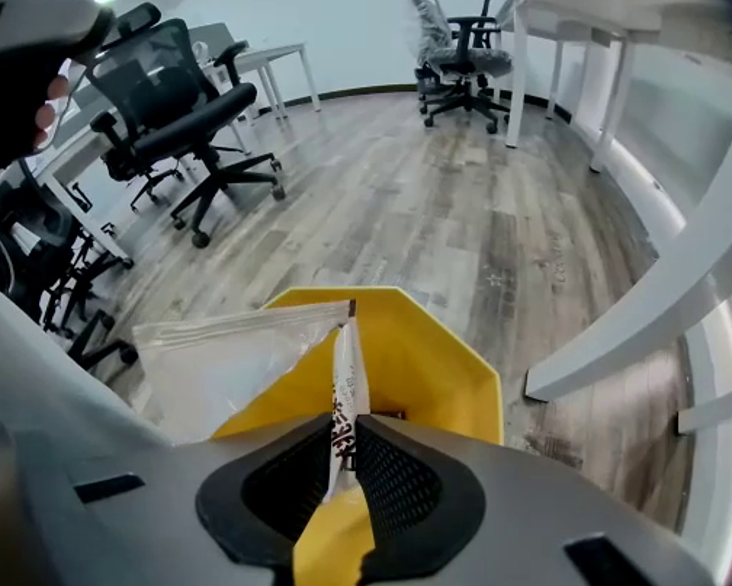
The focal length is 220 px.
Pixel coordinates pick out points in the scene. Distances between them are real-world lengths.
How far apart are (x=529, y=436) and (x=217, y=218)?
1.314 meters

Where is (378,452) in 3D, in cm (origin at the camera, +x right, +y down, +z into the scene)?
(0.6, 6.8, 8.1)

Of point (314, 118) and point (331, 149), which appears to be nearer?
point (331, 149)

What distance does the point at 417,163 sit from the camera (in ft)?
2.924

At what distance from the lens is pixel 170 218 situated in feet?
3.461

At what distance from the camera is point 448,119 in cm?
127.8

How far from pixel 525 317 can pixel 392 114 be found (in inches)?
70.49

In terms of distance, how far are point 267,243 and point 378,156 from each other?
0.697 meters

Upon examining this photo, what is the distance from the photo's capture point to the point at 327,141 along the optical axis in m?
1.253

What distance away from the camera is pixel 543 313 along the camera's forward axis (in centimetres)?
43.0

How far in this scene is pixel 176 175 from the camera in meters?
1.646

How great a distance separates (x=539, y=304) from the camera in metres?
0.444

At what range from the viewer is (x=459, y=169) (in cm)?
82.6

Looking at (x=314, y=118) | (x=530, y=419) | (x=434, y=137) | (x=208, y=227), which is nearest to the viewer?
(x=530, y=419)

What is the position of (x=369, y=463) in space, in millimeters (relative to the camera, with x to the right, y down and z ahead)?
(3, 78, 85)

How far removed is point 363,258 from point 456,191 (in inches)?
17.61

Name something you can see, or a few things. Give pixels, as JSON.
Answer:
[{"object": "can", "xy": [430, 354]}, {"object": "clear plastic wrapper", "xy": [230, 362]}]

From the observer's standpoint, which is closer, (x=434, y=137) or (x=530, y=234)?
(x=530, y=234)
